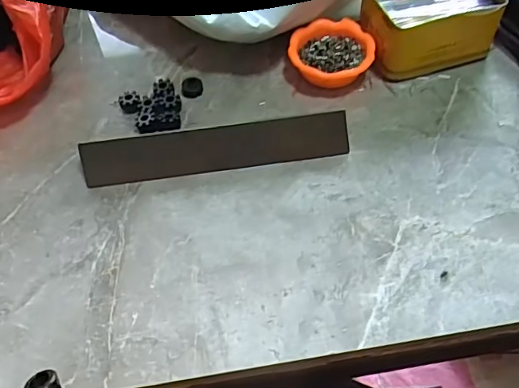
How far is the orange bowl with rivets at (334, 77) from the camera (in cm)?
47.1
